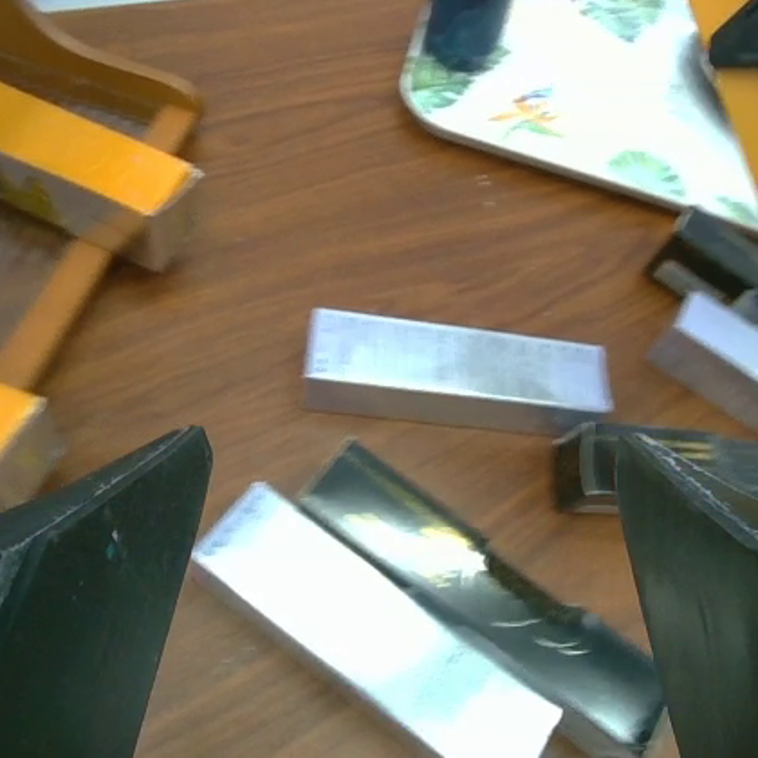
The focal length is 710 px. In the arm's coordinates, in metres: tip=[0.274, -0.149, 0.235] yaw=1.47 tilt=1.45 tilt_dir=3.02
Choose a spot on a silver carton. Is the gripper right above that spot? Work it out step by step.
Silver carton: at (370, 365)
Spot straight below the gripper: (328, 634)
Gap right in the picture ≈ 0.010 m
Gap up in the picture ≈ 0.134 m
Picture right, in the arm's axes = (cos(yaw), sin(yaw)) = (cos(1.47), sin(1.47)) = (0.101, 0.995)
Picture up, in the arm's axes = (-sin(yaw), cos(yaw)) = (-0.995, 0.101)
Move = gap right * picture right + gap up * picture up = 0.010 * (0.101, 0.995) + 0.134 * (-0.995, 0.101) = (-0.132, 0.023) m
Target = tip + move = (0.274, -0.149) + (-0.132, 0.023) = (0.142, -0.126) m
Distance to move = sqrt((-0.132)^2 + 0.023^2) = 0.134 m
Lined up (within 0.02 m)? 0.134 >= 0.02, so no
